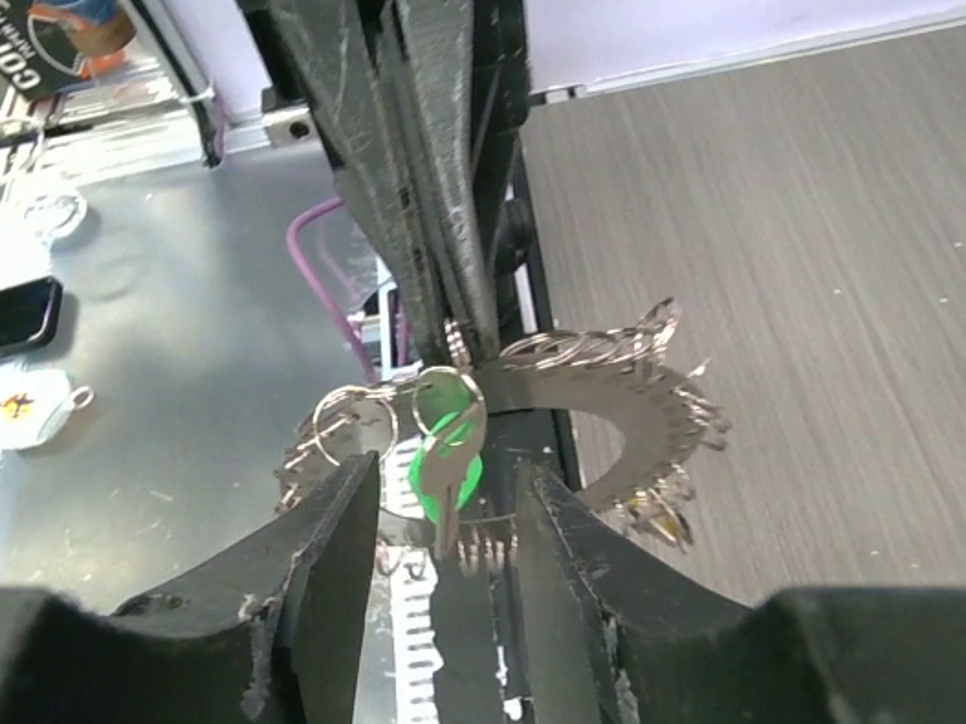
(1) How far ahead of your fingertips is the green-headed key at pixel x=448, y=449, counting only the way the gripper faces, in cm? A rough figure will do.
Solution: 2 cm along the approach axis.
